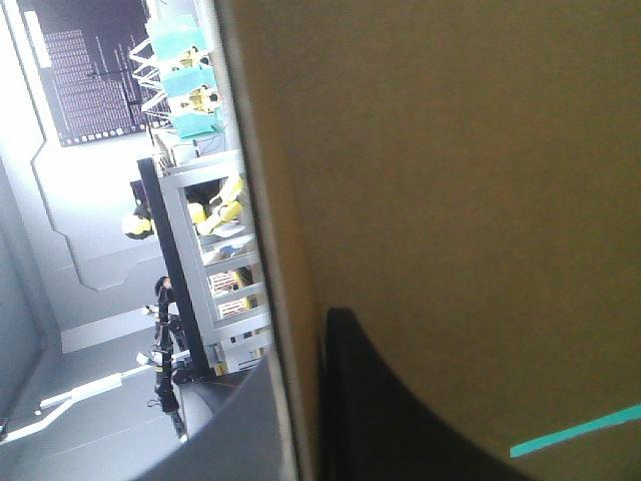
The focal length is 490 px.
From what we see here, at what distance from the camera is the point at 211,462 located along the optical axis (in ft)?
0.202

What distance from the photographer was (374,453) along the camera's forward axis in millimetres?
63

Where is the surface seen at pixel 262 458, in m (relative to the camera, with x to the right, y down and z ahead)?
(-0.007, 0.030, 0.062)

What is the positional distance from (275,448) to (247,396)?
16 mm

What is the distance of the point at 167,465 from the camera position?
0.061m

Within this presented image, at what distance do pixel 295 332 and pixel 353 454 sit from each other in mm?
38

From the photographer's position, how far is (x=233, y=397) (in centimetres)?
8.0

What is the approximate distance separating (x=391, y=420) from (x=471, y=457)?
0.013 m

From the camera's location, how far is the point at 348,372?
0.087 metres

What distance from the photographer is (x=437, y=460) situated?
6.1cm

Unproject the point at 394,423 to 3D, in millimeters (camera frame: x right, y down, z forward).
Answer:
(11, 30, 71)

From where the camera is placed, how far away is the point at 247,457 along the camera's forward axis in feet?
0.206

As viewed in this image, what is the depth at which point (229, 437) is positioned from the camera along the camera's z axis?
6.8cm

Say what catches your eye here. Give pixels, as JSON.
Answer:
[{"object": "box", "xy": [451, 199]}]

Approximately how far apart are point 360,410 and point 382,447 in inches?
0.42
